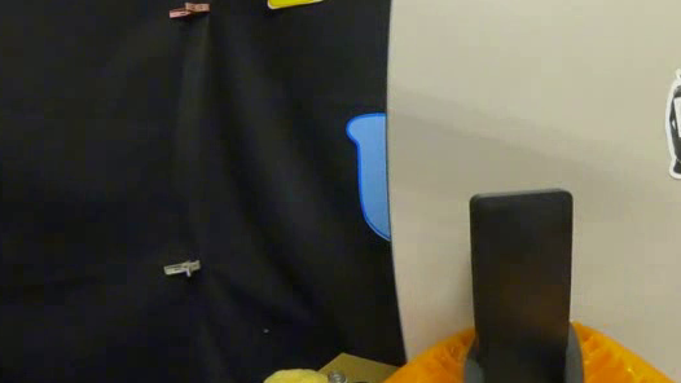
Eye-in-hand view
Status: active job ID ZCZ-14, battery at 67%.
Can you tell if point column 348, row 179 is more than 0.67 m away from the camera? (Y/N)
Y

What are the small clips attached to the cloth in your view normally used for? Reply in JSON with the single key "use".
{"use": "holding fabric or other items in place"}

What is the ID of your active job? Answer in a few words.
Job ID ZCZ-14

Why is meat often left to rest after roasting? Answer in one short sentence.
Resting helps the meat keep more of its juices when it is cut.

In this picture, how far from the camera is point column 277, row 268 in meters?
0.946 m

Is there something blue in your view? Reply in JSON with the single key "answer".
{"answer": "yes"}

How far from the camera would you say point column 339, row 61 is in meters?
0.832 m

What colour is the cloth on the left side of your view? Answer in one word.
Black

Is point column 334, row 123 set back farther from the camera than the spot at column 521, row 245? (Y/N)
Y

